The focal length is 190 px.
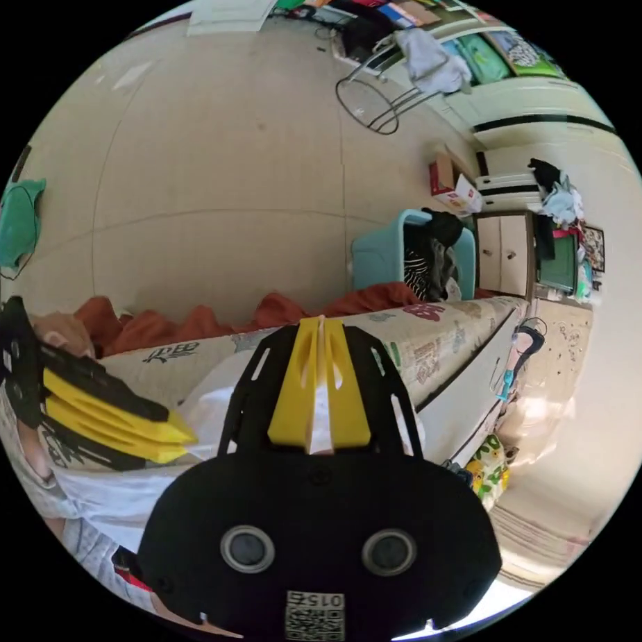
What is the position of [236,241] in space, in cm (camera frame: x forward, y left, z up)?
(58.1, 28.0, 26.3)

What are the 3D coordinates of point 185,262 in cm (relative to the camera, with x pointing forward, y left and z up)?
(52.0, 43.0, 18.6)

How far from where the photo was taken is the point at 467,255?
763 mm

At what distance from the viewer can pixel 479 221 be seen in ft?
3.541

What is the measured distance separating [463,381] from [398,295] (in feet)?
0.966

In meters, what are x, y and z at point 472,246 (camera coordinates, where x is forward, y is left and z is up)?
(0.732, -0.727, 0.362)

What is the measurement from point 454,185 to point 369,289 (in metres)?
1.002

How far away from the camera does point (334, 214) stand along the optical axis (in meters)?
0.715

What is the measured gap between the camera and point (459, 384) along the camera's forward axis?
39.8cm

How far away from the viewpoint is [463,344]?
16.09 inches

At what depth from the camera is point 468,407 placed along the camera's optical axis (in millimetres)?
501

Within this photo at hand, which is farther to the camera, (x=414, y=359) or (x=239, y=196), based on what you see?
(x=239, y=196)

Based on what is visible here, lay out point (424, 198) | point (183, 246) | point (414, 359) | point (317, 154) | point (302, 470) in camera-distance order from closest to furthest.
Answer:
point (302, 470)
point (414, 359)
point (183, 246)
point (317, 154)
point (424, 198)

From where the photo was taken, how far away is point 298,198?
643 millimetres

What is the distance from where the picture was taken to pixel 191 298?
546 millimetres

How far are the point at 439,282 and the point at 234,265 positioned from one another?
0.770m

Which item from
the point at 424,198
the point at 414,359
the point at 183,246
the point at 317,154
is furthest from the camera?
the point at 424,198

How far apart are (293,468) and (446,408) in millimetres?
495

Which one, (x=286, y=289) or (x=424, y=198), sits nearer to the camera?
(x=286, y=289)

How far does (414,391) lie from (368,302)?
0.300m

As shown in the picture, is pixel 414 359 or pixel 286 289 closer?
pixel 414 359

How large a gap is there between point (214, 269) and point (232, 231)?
140mm

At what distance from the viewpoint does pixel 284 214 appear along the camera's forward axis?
63.3cm
